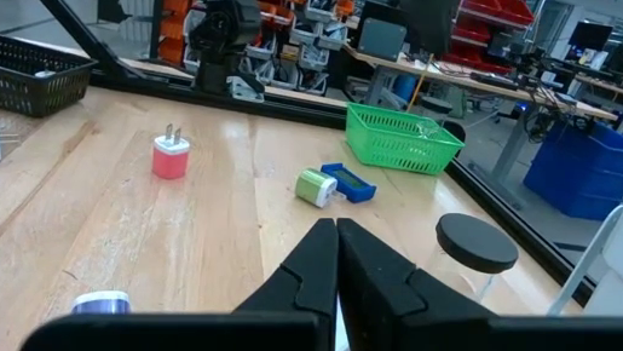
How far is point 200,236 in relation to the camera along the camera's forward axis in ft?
1.06

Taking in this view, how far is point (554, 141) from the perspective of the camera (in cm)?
281.9

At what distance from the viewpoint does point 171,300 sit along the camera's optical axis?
0.849 feet

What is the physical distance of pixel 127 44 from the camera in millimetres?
2519

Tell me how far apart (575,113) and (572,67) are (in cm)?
188.0

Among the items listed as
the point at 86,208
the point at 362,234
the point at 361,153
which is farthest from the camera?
the point at 361,153

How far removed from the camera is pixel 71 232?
289mm

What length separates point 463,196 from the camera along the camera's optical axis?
21.28 inches

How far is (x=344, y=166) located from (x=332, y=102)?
0.913ft

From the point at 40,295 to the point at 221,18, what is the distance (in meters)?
0.43

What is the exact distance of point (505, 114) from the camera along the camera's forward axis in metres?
4.49

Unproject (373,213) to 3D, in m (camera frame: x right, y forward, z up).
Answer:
(0.067, 0.435, -0.042)

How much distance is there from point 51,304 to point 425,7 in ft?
1.43

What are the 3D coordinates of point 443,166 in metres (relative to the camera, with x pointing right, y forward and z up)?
(0.189, 0.572, 0.013)

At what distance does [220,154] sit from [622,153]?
288.5 cm

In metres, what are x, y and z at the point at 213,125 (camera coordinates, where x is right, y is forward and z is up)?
(-0.138, 0.544, 0.070)

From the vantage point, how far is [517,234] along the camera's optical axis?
1.514 feet

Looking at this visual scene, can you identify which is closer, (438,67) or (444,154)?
(444,154)

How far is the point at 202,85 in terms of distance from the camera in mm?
598

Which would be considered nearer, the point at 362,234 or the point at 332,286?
the point at 332,286

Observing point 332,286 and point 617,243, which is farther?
point 617,243

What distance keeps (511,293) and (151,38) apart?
2453 mm

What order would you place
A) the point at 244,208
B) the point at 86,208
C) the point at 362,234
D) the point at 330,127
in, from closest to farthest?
the point at 362,234, the point at 86,208, the point at 244,208, the point at 330,127
